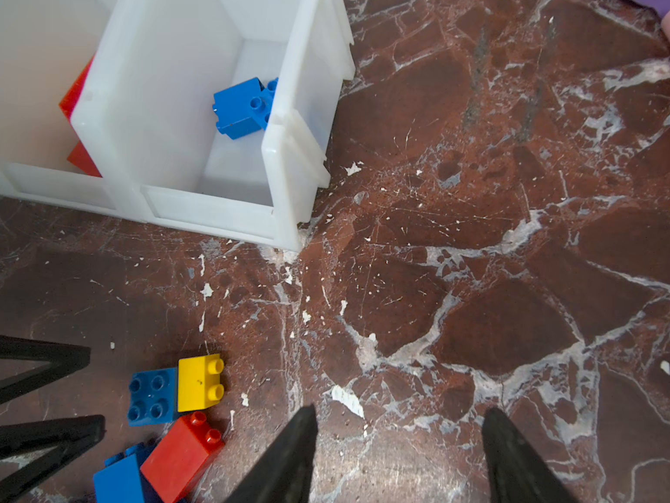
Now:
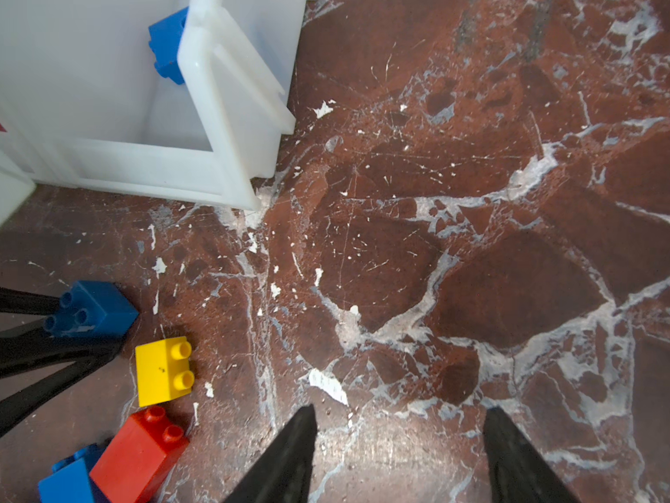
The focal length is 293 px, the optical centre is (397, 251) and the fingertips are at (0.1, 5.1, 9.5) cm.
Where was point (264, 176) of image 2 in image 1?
[302, 221]
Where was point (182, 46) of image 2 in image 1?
[266, 137]
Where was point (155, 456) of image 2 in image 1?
[199, 455]
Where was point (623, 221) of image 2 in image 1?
[592, 276]
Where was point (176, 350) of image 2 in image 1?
[212, 366]
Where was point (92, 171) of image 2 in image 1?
[164, 213]
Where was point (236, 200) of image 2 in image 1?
[284, 244]
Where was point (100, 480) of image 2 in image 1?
[149, 474]
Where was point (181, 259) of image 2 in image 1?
[226, 285]
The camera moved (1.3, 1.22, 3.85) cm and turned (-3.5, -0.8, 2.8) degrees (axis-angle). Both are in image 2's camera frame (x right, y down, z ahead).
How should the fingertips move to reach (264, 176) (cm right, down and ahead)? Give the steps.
Same point in image 1: (302, 221)
Lens distortion: small
Corrected for the turn = (302, 221) rotated by (3.5, 0.8, -2.8) degrees = (304, 208)
Disparity in x = 304 - 264 = 40 px
Pixels from centre = 304 - 397 = -93 px
Depth = (focal length × move right - pixels from centre × move ahead) / disparity = (293 × 1.3 - (-93) × 3.85) / 40 = (380.9 - (-358.05)) / 40 = 738.95 / 40 = 18.5 cm
Right of the camera ≈ -8.4 cm
Down from the camera ≈ -4.5 cm
Offset = (right, down, depth) - fingertips = (-8.4, -4.5, 18.5) - (0.1, 5.1, 9.5) = (-8.5, -9.6, 9.0) cm
Would closing now pinch that exact spot? no
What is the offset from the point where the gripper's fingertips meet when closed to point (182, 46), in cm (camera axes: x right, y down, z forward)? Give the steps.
Same point in image 1: (266, 137)
Lens distortion: small
Corrected for the turn = (266, 137) rotated by (3.5, 0.8, -2.8) degrees = (262, 123)
Disparity in x = 262 - 182 = 80 px
Pixels from centre = 262 - 397 = -135 px
Depth = (focal length × move right - pixels from centre × move ahead) / disparity = (293 × 1.3 - (-135) × 3.85) / 80 = (380.9 - (-519.75)) / 80 = 900.65 / 80 = 11.3 cm
Right of the camera ≈ -8.3 cm
Down from the camera ≈ -7.4 cm
Offset = (right, down, depth) - fingertips = (-8.3, -7.4, 11.3) - (0.1, 5.1, 9.5) = (-8.4, -12.5, 1.8) cm
Would closing now pinch that exact spot? no
